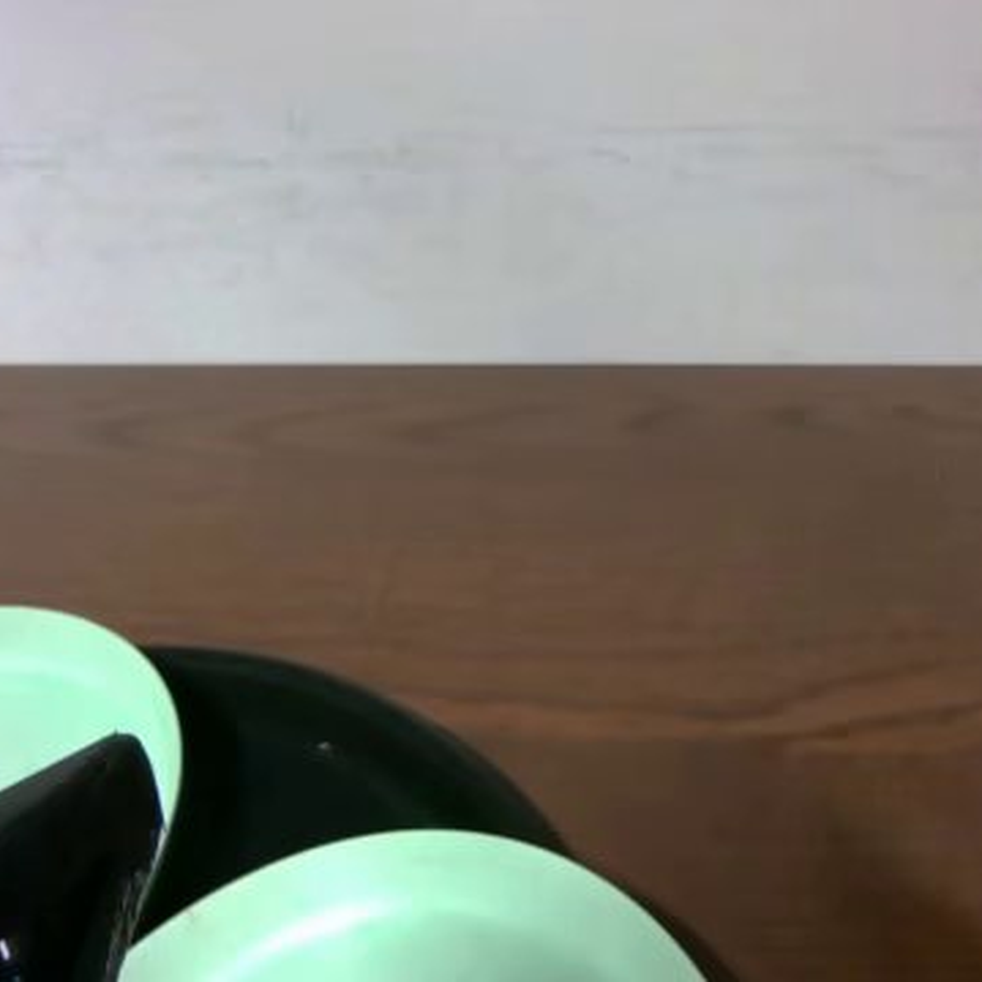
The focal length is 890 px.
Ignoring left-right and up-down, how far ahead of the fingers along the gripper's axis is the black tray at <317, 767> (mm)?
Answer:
Around 169 mm to go.
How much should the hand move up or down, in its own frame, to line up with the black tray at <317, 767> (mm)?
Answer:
Move the gripper 148 mm down.
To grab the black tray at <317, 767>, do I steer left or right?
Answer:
Pretty sure it's left.
